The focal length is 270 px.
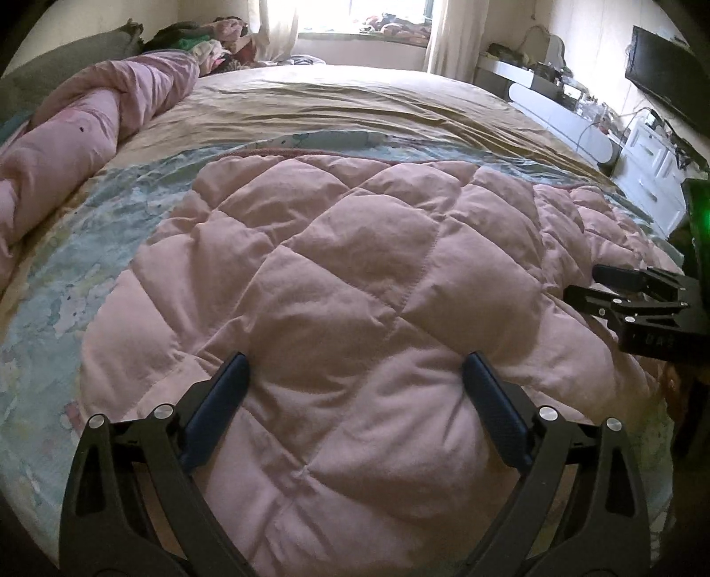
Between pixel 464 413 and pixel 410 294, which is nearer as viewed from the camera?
pixel 464 413

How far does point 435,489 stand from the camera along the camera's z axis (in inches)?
2.74

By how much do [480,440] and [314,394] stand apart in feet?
0.21

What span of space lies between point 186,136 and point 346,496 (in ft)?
2.24

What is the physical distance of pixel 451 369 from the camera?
0.10m

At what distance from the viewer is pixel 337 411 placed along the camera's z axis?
8.8 centimetres

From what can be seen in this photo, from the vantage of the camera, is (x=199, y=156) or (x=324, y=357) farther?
(x=199, y=156)

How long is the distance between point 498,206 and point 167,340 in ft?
0.67

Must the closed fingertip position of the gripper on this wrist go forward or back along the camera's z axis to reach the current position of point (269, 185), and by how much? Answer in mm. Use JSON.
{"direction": "forward", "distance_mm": 38}

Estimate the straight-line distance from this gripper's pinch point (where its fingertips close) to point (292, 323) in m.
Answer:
0.04

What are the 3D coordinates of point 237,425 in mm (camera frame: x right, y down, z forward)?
(-43, 53, 85)

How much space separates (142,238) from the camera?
0.27 m

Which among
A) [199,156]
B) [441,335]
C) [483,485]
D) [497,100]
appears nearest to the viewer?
[483,485]

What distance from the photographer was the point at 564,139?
1.21m

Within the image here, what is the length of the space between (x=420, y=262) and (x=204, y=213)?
0.14m

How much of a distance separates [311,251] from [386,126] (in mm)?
495

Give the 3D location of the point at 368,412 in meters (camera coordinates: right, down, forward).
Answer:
(0.005, 0.045, 0.088)

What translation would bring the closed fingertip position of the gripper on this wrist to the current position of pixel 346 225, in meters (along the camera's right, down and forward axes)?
(-0.003, -0.064, 0.006)

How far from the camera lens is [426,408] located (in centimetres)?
8.8

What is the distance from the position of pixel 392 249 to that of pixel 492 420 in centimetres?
8.5

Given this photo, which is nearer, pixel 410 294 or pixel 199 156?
pixel 410 294

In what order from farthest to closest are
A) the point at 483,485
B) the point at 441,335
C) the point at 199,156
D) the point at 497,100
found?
the point at 497,100 → the point at 199,156 → the point at 441,335 → the point at 483,485

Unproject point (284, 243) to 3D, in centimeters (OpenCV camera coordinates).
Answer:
(-3.4, -1.9, 13.1)

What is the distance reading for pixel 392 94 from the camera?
2.282 feet

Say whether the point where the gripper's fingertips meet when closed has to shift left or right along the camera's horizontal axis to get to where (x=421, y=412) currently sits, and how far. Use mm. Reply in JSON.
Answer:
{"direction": "right", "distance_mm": 24}

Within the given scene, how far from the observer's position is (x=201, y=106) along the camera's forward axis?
631 mm

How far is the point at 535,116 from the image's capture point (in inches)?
56.14
